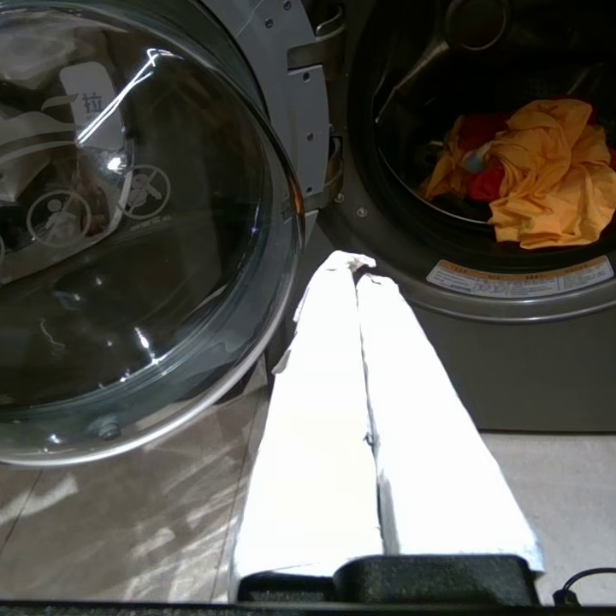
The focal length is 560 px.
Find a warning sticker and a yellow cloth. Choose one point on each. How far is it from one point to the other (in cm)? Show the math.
Warning sticker: at (453, 276), depth ≈ 77.2 cm
Yellow cloth: at (563, 186), depth ≈ 76.2 cm
Offset across the image ≈ 19.3 cm
Depth offset = 77.2 - 76.2 = 1.0 cm
Total distance = √(offset across the image² + depth offset²) = √(19.3² + 1.0²) = 19.3 cm
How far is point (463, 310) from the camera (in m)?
0.779
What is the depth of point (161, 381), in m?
0.510
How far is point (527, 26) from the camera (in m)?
1.039
